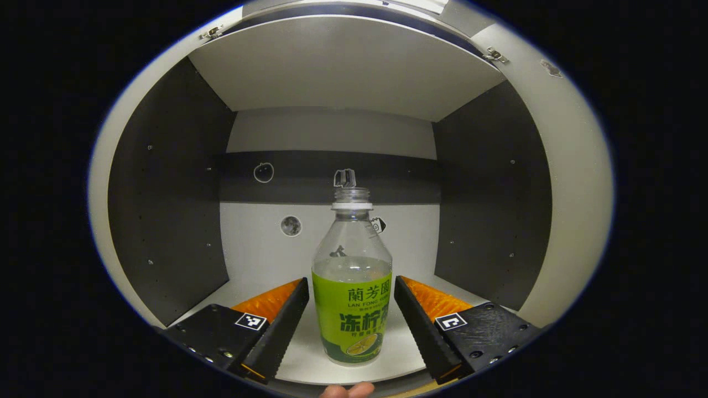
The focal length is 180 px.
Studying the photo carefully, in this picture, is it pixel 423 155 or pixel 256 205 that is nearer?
pixel 256 205

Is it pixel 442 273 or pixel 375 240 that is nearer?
pixel 375 240

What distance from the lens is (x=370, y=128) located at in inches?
13.01

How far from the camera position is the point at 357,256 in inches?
4.21

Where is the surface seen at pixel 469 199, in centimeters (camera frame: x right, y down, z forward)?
(20.0, -0.5, 27.6)

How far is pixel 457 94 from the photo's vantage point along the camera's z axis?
8.91 inches

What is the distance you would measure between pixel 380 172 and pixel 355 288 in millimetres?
269

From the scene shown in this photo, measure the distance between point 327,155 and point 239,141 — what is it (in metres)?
0.185

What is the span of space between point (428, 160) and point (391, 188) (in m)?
0.118

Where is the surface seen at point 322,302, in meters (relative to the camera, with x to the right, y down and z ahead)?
(-0.025, 0.080, 0.106)

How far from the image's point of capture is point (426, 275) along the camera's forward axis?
0.368 meters

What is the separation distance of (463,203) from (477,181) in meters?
0.059

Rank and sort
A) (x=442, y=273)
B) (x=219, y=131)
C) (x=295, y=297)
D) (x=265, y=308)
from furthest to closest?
(x=442, y=273) > (x=219, y=131) > (x=295, y=297) > (x=265, y=308)

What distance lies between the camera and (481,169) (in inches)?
9.51

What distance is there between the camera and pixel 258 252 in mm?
288

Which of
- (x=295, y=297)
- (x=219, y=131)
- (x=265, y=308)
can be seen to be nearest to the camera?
(x=265, y=308)

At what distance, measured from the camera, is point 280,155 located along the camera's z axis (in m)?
0.295

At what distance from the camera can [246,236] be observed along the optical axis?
0.283 metres

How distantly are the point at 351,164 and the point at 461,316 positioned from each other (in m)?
0.305

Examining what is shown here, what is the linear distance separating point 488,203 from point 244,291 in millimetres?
484

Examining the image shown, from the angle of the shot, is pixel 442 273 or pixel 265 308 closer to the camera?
pixel 265 308

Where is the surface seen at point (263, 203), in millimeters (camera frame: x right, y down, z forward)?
(-170, 2, 289)

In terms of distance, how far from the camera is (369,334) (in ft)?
0.327
